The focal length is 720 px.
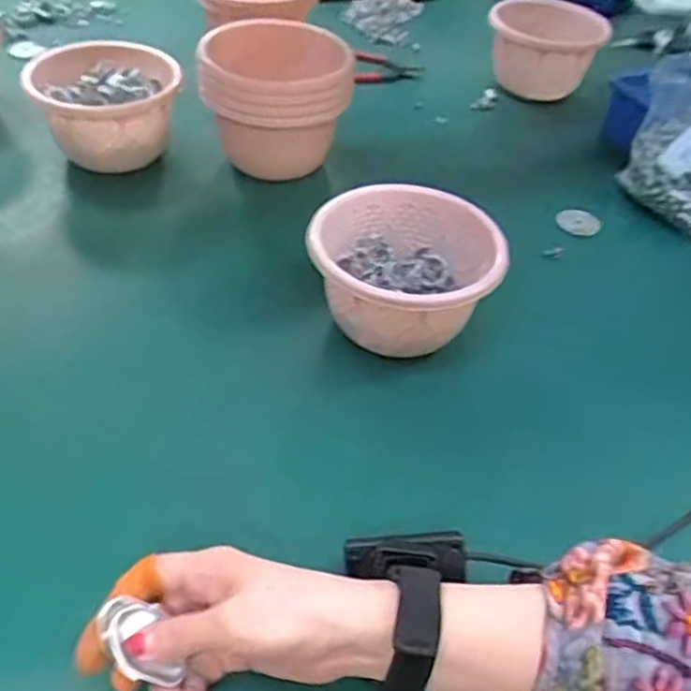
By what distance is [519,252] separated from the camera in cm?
71.9

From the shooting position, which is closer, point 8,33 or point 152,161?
point 152,161

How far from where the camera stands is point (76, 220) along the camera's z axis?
688 mm

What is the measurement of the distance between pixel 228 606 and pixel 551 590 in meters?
0.167

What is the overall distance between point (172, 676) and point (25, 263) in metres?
0.429

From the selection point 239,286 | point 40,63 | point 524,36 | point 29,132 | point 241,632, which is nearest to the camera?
point 241,632

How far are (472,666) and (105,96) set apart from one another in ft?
2.097

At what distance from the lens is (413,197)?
61.1cm

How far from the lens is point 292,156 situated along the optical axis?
0.764 metres

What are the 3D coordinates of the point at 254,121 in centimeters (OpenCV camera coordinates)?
(-8.9, -21.9, 70.4)

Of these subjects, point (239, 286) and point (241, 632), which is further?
point (239, 286)

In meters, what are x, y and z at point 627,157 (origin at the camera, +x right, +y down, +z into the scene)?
(0.314, -0.209, 0.800)

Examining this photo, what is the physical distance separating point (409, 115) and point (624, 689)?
0.767m

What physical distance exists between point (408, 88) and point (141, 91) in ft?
1.369

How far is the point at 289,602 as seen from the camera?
35.0 cm

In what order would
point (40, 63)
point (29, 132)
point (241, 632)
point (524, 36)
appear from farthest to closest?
point (524, 36), point (29, 132), point (40, 63), point (241, 632)

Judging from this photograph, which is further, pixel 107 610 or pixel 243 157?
pixel 243 157

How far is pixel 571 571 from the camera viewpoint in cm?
38.2

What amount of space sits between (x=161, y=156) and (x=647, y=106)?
52.5 centimetres

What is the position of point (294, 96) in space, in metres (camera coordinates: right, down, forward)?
(-0.048, -0.233, 0.675)

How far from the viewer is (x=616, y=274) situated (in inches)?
29.06

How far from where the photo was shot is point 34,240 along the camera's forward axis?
2.202ft

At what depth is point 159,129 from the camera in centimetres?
72.0
